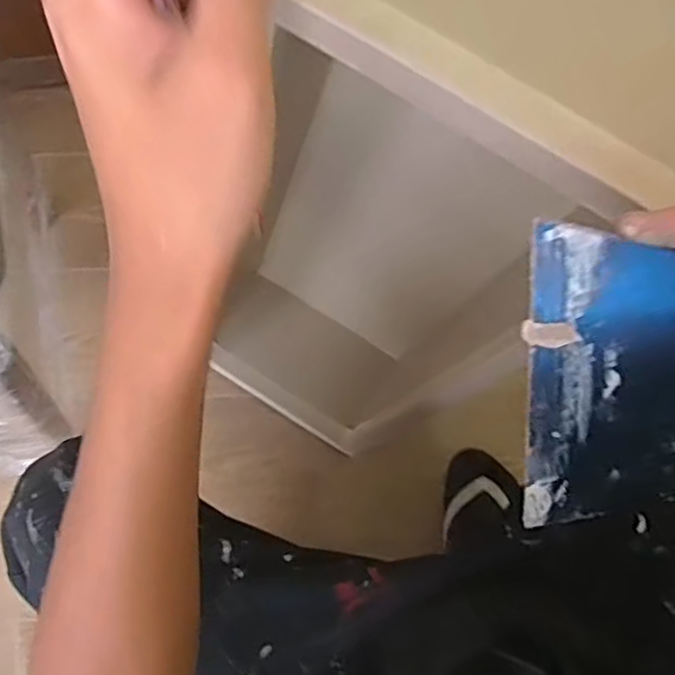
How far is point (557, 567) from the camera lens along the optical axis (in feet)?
1.825

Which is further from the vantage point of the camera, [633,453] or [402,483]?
[402,483]

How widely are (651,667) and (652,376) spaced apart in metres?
0.330

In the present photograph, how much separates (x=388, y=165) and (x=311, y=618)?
0.395 m

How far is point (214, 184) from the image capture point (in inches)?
7.88

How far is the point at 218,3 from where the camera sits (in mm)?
183

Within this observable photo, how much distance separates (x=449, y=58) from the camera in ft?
1.220

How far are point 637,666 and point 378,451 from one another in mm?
432

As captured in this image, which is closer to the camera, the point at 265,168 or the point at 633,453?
the point at 265,168

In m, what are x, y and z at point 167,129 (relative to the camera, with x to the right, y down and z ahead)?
(-0.049, -0.058, 0.190)

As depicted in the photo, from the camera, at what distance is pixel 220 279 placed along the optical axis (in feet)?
0.724

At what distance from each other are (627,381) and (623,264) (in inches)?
2.02

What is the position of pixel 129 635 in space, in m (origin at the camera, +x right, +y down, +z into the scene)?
(-0.088, 0.126, 0.264)

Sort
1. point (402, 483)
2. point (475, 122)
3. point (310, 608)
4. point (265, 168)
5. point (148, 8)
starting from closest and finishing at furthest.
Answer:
point (148, 8), point (265, 168), point (475, 122), point (310, 608), point (402, 483)

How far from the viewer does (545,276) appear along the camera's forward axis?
302 millimetres

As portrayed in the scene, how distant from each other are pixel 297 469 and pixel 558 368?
665mm

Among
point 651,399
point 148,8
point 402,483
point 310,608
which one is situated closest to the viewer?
point 148,8

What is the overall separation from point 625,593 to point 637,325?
331 millimetres

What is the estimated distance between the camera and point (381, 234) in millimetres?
736

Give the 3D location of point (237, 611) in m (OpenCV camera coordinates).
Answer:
(-0.072, 0.195, 0.462)

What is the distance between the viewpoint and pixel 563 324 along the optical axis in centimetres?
30.8

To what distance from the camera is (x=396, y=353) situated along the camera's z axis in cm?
95.5
